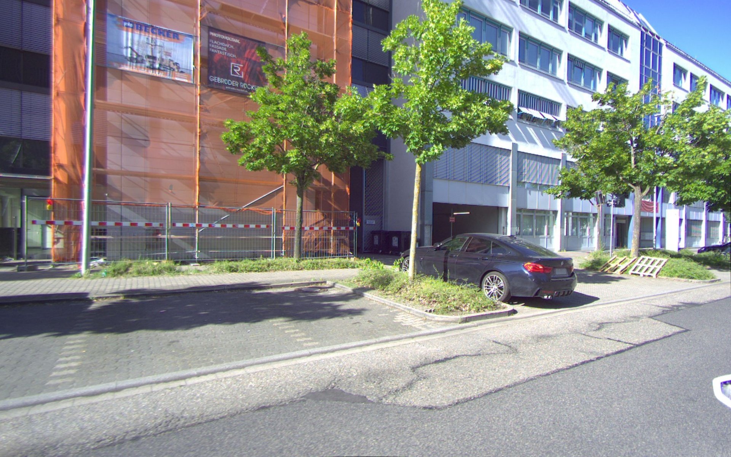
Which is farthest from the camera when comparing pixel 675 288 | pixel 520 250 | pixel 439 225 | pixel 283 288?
pixel 439 225

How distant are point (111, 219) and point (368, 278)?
8.40m

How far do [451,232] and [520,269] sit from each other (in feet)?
67.0

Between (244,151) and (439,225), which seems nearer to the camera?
(244,151)

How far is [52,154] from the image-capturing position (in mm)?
14191

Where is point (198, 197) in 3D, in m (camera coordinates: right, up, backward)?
(-6.34, 1.23, -14.00)

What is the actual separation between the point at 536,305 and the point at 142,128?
1340cm

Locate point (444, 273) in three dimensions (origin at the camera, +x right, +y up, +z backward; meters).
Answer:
(1.56, -0.82, -7.68)

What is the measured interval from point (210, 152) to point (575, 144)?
14856 mm

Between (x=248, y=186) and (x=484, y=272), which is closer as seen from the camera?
(x=484, y=272)

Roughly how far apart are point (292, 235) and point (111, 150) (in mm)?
6663

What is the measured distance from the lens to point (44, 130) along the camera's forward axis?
13921 millimetres

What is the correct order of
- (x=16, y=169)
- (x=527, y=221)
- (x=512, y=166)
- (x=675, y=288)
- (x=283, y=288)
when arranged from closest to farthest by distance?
(x=283, y=288)
(x=675, y=288)
(x=16, y=169)
(x=512, y=166)
(x=527, y=221)

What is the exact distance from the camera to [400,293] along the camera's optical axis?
7670 mm

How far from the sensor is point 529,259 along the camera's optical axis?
7481mm

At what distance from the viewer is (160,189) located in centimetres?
1339

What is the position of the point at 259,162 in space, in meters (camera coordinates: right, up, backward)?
(-3.65, 2.22, -12.58)

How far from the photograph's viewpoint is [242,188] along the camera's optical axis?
48.9ft

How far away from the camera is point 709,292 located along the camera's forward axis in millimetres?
9597

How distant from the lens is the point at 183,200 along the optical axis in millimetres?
13706

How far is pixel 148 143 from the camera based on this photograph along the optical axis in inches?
516

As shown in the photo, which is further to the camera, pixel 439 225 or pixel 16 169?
pixel 439 225

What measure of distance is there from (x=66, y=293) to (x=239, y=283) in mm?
3085
